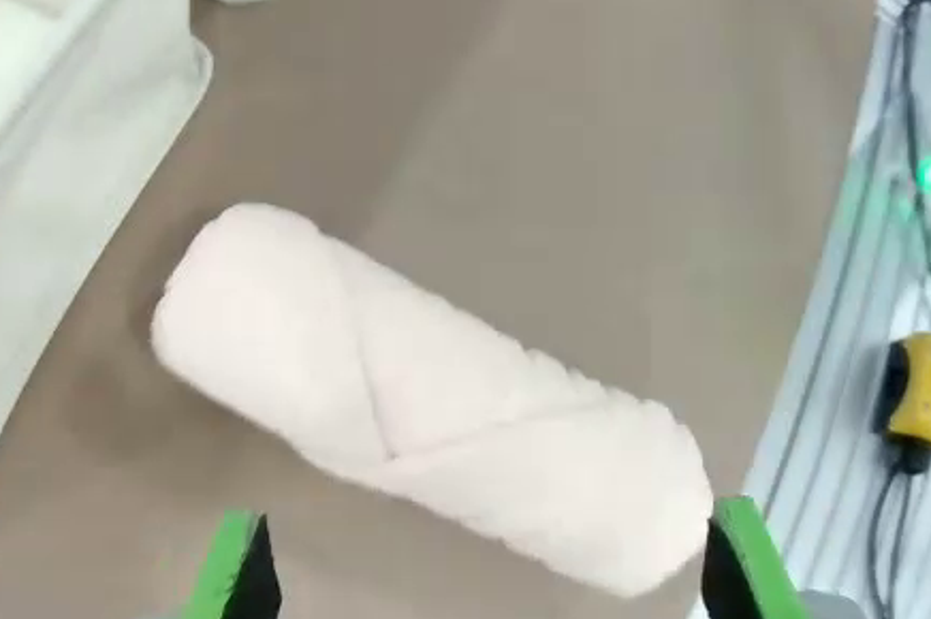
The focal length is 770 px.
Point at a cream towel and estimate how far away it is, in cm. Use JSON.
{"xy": [428, 404], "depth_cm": 26.4}
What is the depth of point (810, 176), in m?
0.40
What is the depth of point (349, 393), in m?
0.26
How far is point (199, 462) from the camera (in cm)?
29.6
